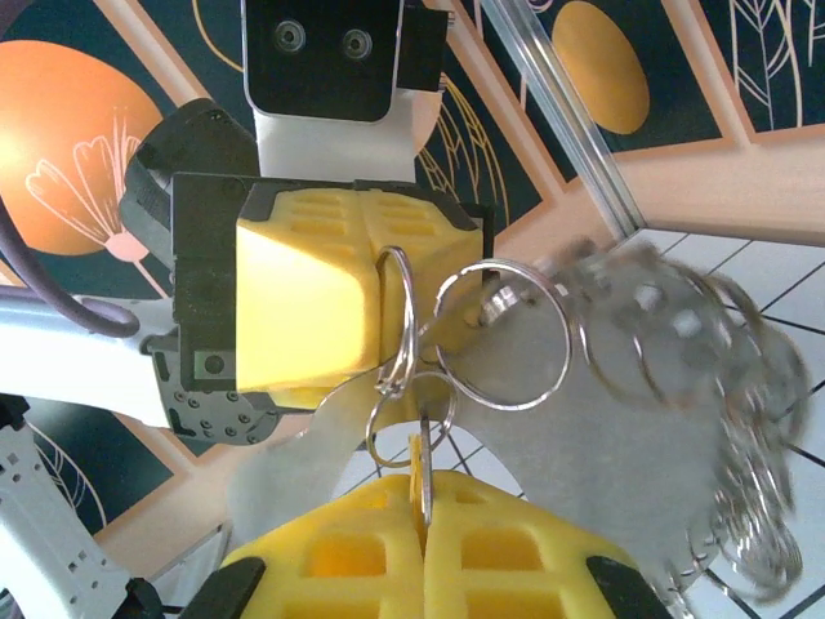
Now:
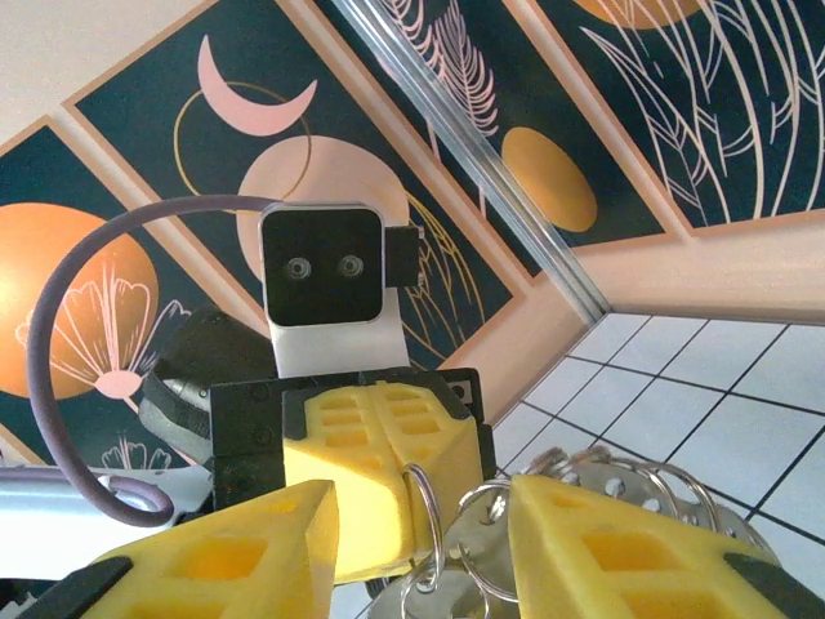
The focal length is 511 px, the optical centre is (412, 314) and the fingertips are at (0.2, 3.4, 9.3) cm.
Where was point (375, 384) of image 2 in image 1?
[369, 191]
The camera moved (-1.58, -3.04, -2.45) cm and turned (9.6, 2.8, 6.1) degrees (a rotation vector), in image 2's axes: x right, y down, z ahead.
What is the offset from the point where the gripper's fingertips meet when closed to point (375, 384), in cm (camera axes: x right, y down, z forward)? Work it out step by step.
Same point in image 1: (369, 191)
Lens distortion: small
With the camera's turn undone = (369, 191) rotated by (-9.6, -2.8, -6.1) degrees = (337, 285)
Shift in y = 285 - 384 = -99 px
Pixels from centre = 285 - 314 = -29 px
Depth = (focal length * move down - pixels from centre * move ahead) / shift = (511 * (-3.04) - (-29) * (-2.45)) / (-99) = (-1553.44 - 71.05) / (-99) = -1624.49 / (-99) = 16.4 cm
Right of the camera = (x - centre x) * depth / focal length = (375 - 412) * 16.4 / 511 = -1.2 cm
Down from the camera = (y - centre y) * depth / focal length = (384 - 314) * 16.4 / 511 = 2.2 cm
From the fingertips = (right, down, depth) - fingertips = (-1.2, 2.2, 16.4) - (0.2, 3.4, 9.3) = (-1.4, -1.2, 7.1) cm
Would closing now pinch that exact spot? no
